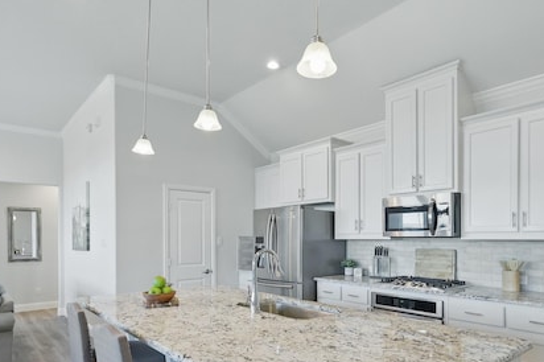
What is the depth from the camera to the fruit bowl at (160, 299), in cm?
242.8
